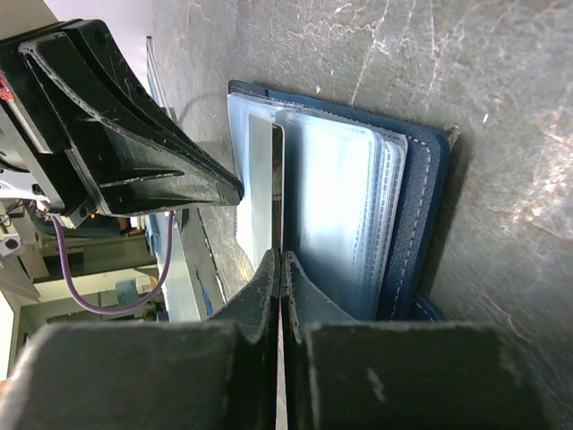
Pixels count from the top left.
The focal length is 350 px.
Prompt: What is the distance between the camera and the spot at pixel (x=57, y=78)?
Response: Approximately 0.160 meters

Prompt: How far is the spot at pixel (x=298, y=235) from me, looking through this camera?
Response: Approximately 0.144 meters

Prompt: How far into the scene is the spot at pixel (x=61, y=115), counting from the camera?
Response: Approximately 0.173 meters

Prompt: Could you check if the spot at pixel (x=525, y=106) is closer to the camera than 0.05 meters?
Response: No

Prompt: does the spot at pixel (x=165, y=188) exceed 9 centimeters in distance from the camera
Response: Yes

